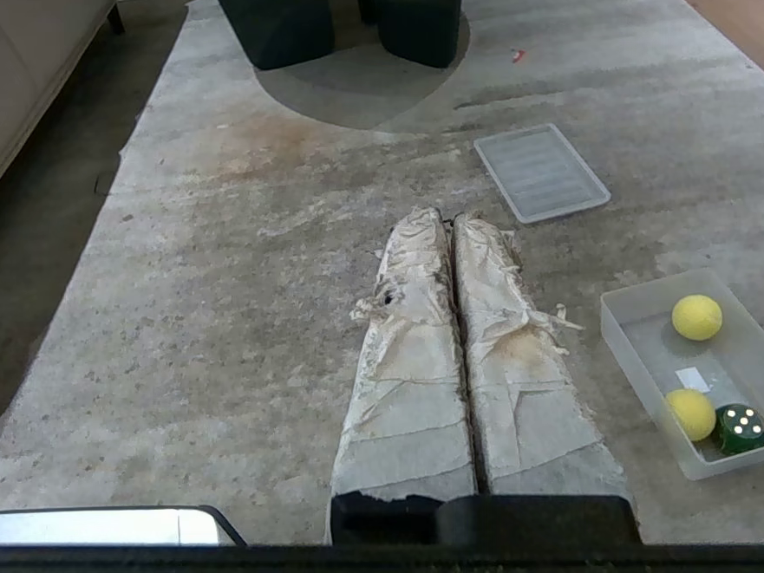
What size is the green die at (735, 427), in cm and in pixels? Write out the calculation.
Real size ≈ 5.9 cm
Opposite edges: (714, 434), (763, 420)
Apparent size = √((763 - 714)² + (434 - 420)²) = 51 px
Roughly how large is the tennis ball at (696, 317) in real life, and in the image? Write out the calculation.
Real size ≈ 6.5 cm
Opposite edges: (696, 295), (696, 340)
Apparent size = 340 - 295 = 45 px
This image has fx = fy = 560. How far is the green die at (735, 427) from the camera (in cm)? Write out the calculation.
Depth = focal length · real size / apparent size = 560 · 5.9 / 51 = 64.8 cm
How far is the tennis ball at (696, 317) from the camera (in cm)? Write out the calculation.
Depth = focal length · real size / apparent size = 560 · 6.5 / 45 = 80.9 cm
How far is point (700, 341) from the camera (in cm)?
81.5
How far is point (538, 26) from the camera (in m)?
1.553
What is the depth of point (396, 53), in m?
1.519
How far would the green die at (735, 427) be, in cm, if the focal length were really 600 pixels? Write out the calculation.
Depth = focal length · real size / apparent size = 600 · 5.9 / 51 = 69.4 cm
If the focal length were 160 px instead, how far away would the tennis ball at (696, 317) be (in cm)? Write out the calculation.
Depth = focal length · real size / apparent size = 160 · 6.5 / 45 = 23.1 cm
